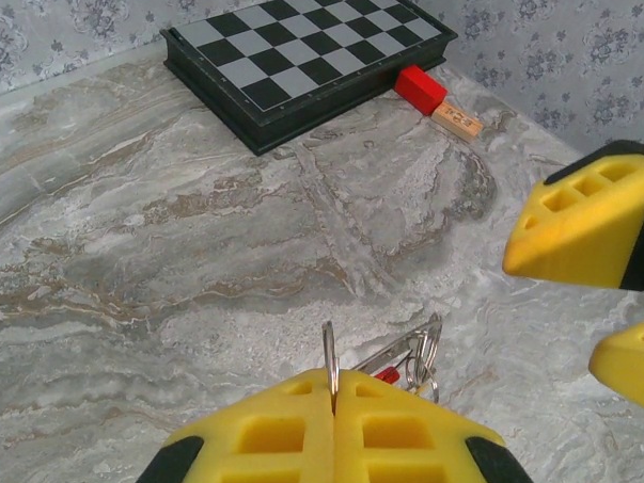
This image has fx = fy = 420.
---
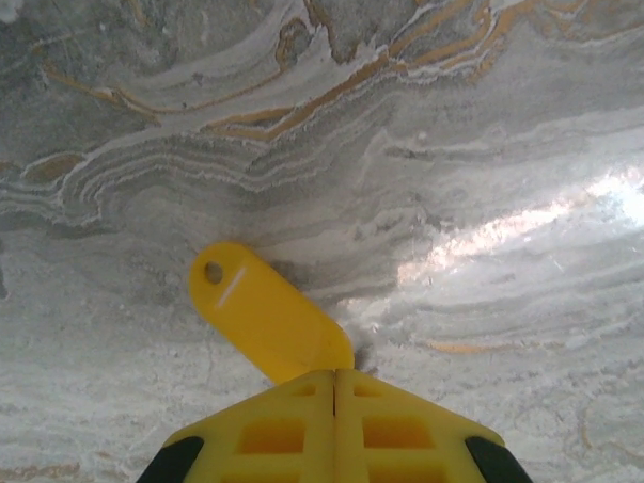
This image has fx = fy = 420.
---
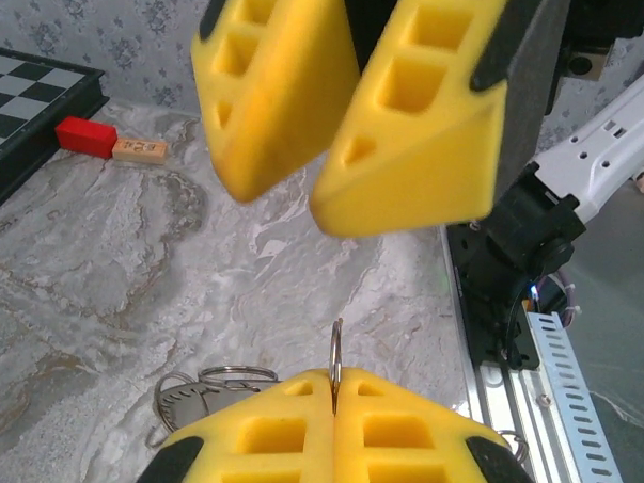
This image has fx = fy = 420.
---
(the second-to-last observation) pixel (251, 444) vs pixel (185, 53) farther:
pixel (185, 53)
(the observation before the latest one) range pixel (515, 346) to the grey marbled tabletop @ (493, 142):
5.9 cm
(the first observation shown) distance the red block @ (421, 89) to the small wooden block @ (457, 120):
6.1 cm
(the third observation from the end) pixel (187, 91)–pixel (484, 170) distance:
36.3 cm
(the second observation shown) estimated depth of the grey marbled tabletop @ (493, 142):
9.6 cm
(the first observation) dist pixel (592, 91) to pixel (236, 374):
60.4 cm
